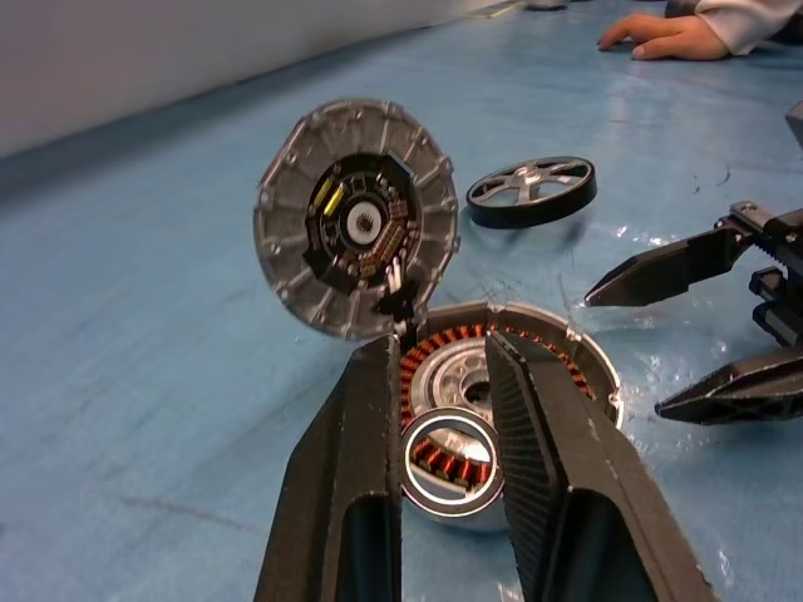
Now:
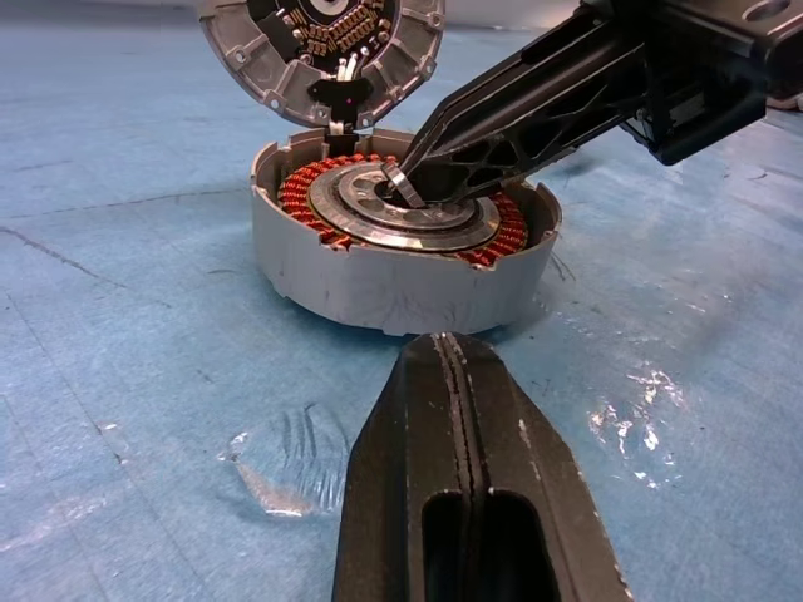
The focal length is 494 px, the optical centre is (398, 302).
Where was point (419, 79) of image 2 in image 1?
[449, 254]
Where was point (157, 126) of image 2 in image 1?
[211, 318]
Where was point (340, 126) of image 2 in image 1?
[403, 324]
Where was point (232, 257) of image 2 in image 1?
hidden
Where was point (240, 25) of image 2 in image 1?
[311, 290]
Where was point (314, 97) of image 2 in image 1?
[378, 313]
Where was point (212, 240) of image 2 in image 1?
hidden
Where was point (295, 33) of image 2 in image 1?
[350, 269]
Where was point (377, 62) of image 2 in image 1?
[415, 259]
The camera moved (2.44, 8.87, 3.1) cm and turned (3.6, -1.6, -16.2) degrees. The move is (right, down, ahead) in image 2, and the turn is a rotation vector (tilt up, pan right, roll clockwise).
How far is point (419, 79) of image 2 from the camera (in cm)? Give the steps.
Same point in image 1: (449, 254)
Lens distortion: small
With the camera's turn undone = (449, 254) rotated by (-3.6, 1.6, 16.2) degrees = (470, 303)
Shift in y = 303 − 79 = 224 px
Pixels from centre = 303 − 302 = 1 px
Depth = (focal length × move down − pixels from centre × move ahead) ÷ shift = (494 × 8.87 − 1 × 3.1) ÷ 224 = (4381.78 − 3.1) ÷ 224 = 4378.68 ÷ 224 = 19.5 cm
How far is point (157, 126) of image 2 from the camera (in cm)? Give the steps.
Same point in image 1: (211, 318)
Lens distortion: small
With the camera's turn undone = (211, 318) rotated by (-3.6, 1.6, 16.2) degrees = (225, 298)
Shift in y = 298 − 126 = 172 px
Pixels from centre = 298 − 302 = -4 px
Depth = (focal length × move down − pixels from centre × move ahead) ÷ shift = (494 × 8.87 − (-4) × 3.1) ÷ 172 = (4381.78 − (-12.4)) ÷ 172 = 4394.18 ÷ 172 = 25.5 cm
